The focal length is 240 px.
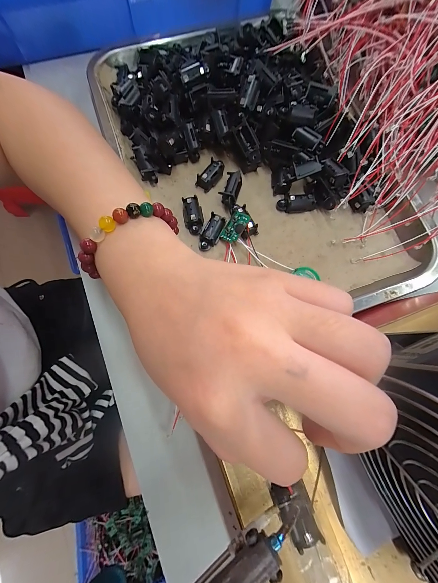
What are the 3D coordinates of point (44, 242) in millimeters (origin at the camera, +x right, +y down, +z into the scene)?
(-773, -216, 1084)

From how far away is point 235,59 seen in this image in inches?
9.54

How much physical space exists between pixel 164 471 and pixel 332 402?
0.595ft

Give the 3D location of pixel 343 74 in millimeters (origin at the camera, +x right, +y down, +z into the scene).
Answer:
(128, -225, 252)

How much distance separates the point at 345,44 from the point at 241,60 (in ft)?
0.368

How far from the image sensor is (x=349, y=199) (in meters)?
0.235

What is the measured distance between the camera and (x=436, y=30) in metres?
0.220

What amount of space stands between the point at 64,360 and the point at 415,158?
449 mm

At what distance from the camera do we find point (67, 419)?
24.9cm

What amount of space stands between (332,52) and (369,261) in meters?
0.235

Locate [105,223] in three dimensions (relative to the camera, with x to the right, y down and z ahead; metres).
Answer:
(-0.059, -0.036, 0.127)

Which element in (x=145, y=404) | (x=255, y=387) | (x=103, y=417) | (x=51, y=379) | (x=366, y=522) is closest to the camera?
(x=255, y=387)

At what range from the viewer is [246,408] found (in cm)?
7.7

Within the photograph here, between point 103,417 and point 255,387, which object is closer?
point 255,387

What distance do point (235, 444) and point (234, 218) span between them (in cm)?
18.6

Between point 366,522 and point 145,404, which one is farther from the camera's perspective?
point 145,404

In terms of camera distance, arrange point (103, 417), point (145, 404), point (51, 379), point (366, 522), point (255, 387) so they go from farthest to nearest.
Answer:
1. point (103, 417)
2. point (51, 379)
3. point (145, 404)
4. point (366, 522)
5. point (255, 387)

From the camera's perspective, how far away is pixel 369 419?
6.8 cm

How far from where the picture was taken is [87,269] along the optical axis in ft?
0.464

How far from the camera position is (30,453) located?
0.670 feet

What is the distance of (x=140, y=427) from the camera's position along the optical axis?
0.649 ft

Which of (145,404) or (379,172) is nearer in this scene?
(145,404)

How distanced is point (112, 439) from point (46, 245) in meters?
1.059
